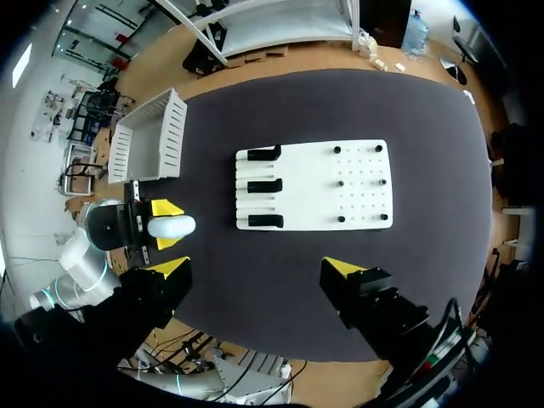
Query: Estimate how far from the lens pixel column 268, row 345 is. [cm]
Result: The camera is 32.8 centimetres from pixel column 268, row 345.
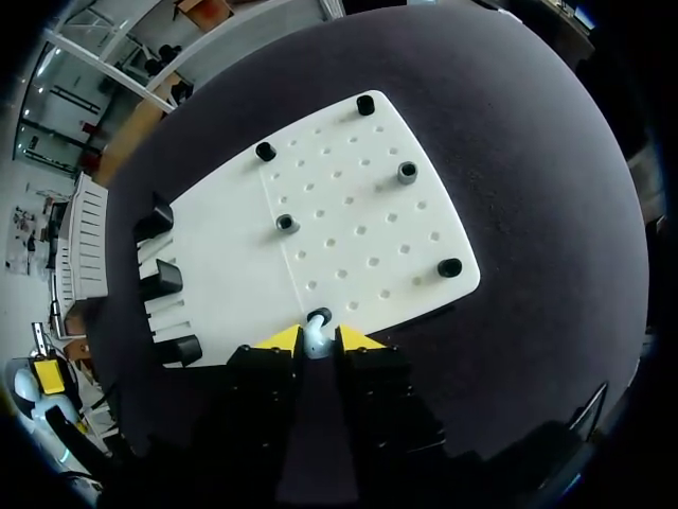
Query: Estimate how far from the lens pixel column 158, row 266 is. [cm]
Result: The camera is 13.2 centimetres from pixel column 158, row 266.
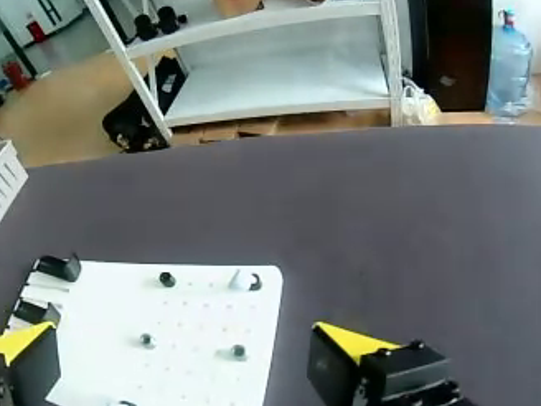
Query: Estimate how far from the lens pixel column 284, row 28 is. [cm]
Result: The camera is 167.6 centimetres from pixel column 284, row 28.
